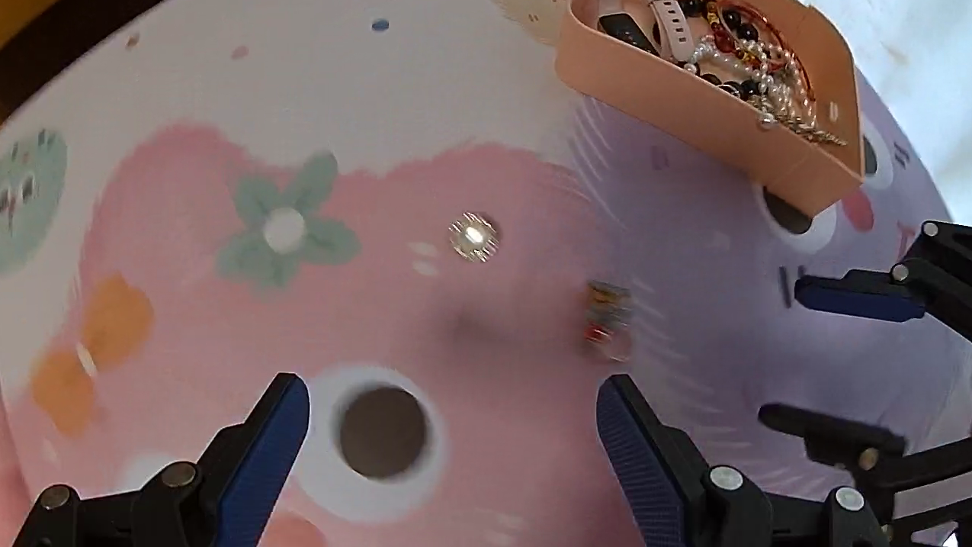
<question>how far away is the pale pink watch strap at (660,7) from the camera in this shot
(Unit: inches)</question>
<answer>About 7.5in from the camera.</answer>
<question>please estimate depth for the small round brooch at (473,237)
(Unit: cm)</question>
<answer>About 21.2cm.</answer>
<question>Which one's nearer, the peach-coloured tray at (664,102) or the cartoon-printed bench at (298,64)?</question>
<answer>The peach-coloured tray is closer to the camera.</answer>
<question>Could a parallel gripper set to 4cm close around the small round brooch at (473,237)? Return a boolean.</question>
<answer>true</answer>
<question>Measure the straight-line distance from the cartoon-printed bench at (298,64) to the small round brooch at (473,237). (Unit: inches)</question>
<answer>Close to 5.8in.</answer>
